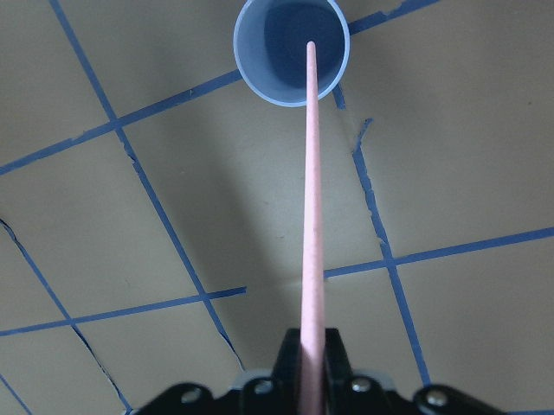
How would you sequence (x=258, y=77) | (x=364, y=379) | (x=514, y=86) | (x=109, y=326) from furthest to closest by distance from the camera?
(x=109, y=326) > (x=514, y=86) > (x=258, y=77) > (x=364, y=379)

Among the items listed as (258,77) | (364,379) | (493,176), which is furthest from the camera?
(493,176)

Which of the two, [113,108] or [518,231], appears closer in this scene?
[518,231]

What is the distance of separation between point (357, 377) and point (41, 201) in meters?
0.521

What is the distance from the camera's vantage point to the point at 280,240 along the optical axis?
45.9 cm

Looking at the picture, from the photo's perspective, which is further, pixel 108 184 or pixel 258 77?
pixel 108 184

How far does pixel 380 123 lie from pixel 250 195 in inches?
6.22

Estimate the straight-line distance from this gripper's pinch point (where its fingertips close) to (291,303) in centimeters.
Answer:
34.0

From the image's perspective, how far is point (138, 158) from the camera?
453mm

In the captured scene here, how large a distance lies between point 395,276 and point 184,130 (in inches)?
10.98

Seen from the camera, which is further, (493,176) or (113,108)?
(113,108)

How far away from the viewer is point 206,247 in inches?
19.13

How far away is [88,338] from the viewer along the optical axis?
0.611 meters

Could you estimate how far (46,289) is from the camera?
1.915 feet

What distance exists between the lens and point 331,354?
134 millimetres

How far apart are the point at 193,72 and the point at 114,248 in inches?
10.25

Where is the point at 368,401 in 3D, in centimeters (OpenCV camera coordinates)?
(2.3, 5.2, 10.5)

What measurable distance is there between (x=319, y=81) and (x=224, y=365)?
0.424 meters

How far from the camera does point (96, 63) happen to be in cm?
41.4

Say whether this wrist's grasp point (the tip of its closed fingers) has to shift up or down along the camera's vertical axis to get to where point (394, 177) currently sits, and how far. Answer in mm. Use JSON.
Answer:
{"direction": "up", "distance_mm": 87}

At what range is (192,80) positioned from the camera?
400 millimetres

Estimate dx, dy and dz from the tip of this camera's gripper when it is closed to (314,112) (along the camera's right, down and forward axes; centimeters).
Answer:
(0.8, -11.2, 6.7)

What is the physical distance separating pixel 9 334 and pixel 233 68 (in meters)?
0.590

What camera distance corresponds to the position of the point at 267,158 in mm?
418

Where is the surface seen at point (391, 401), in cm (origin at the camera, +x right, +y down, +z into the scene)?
(2.9, 5.3, 10.7)

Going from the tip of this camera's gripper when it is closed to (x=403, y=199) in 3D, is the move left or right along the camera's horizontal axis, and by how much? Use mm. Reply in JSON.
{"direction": "right", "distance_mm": 112}

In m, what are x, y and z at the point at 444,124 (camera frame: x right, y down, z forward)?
(0.148, -0.074, 0.365)
